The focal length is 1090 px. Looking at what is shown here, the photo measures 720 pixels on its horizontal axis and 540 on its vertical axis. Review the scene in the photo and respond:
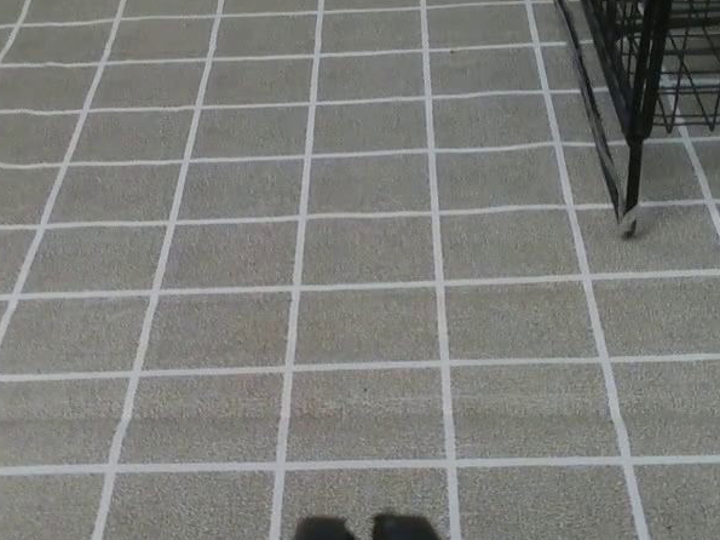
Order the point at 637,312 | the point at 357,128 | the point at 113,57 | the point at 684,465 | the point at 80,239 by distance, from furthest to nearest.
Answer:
the point at 113,57 > the point at 357,128 > the point at 80,239 > the point at 637,312 > the point at 684,465

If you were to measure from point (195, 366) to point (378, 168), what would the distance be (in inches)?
4.75

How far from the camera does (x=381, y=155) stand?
0.430 metres

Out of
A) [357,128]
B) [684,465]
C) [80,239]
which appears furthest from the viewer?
[357,128]

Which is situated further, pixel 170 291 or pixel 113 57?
pixel 113 57

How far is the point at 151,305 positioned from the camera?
36.6 centimetres

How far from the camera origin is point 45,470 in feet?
1.022

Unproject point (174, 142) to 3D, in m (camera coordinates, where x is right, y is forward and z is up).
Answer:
(-0.075, 0.443, 0.052)

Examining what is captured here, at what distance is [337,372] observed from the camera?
13.29 inches

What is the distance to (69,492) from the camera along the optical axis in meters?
0.305

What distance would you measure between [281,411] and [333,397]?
1.6 centimetres

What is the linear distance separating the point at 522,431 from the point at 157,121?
8.68 inches

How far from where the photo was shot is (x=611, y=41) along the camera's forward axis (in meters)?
0.396

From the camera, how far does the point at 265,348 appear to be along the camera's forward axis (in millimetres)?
348

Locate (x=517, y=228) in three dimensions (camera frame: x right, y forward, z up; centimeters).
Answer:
(5.6, 38.9, 1.5)

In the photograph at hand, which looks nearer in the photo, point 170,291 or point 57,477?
point 57,477

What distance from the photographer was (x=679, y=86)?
45.2 cm

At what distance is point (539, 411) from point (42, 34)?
1.053 feet

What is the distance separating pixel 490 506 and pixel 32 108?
0.916 ft

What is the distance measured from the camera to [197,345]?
13.78 inches

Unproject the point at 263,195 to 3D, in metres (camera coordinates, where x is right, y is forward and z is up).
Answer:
(-0.036, 0.412, 0.028)

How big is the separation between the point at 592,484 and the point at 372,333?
88mm

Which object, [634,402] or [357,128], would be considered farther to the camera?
[357,128]
